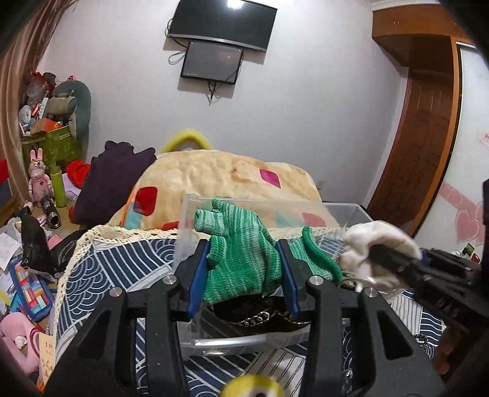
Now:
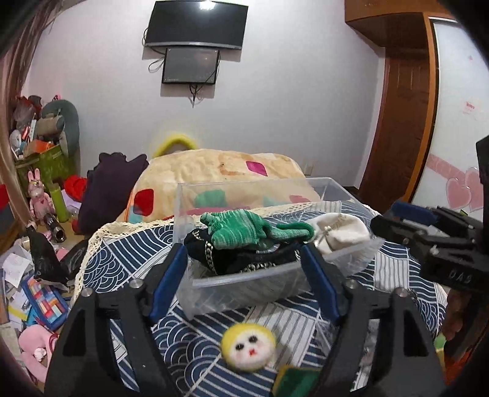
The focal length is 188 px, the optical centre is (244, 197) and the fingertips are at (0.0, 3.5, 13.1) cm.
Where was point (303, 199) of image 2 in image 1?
[318, 219]
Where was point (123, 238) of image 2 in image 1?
[113, 247]
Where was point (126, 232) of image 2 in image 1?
[119, 238]
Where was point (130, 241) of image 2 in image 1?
[122, 253]
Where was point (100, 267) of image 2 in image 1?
[85, 278]
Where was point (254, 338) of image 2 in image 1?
[261, 395]
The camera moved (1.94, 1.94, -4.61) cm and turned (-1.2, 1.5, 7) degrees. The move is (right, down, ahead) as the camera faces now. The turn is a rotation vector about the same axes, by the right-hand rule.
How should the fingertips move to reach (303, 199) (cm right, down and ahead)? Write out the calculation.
In image 1: (318, 219)
Lens distortion: too large to triangulate
Depth by eye ~ 32.1 cm
Right of the camera ~ 10.5 cm
Down from the camera ~ 0.2 cm
Offset = (right, down, depth) - fingertips = (10.5, 0.2, 32.1) - (0.0, 3.5, 13.1) = (10.5, -3.3, 19.0) cm
Between the fingers? no
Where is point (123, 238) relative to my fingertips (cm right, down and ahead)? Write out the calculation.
In image 1: (113, 247)
Lens distortion: too large to triangulate
Depth by eye ~ 23.7 cm
Right of the camera ~ -18.4 cm
Down from the camera ~ 6.2 cm
Offset = (right, down, depth) - fingertips = (-18.4, 6.2, 23.7) - (0.0, 3.5, 13.1) = (-18.4, 2.7, 10.6) cm
Between the fingers? no
